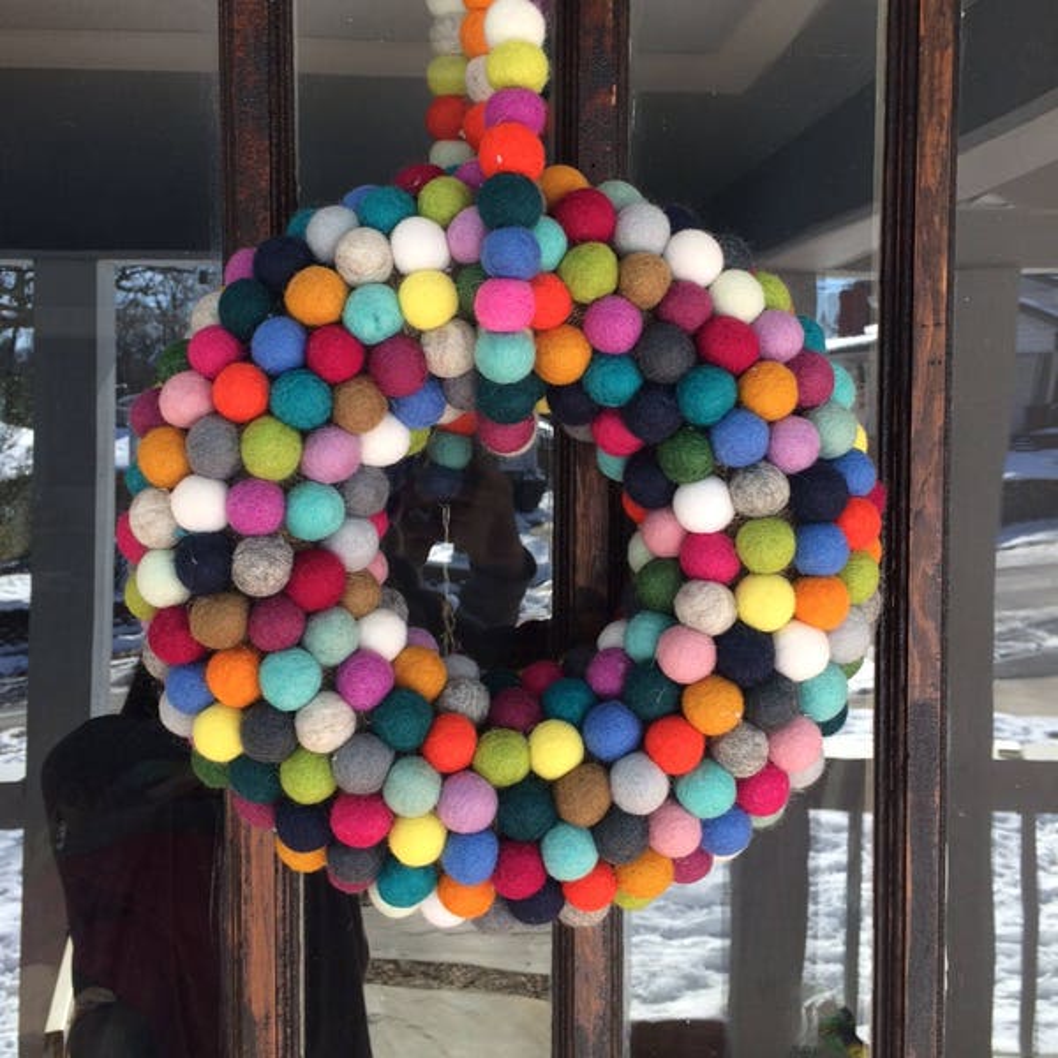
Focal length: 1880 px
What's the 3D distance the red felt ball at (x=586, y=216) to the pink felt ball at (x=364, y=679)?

0.199 meters.

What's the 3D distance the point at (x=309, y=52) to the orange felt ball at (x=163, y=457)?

0.230 meters.

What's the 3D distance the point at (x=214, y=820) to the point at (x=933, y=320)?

0.401 meters.

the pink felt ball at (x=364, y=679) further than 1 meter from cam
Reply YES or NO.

NO.

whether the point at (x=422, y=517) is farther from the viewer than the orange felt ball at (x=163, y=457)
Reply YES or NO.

YES.

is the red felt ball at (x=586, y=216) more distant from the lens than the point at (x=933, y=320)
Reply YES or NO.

NO.

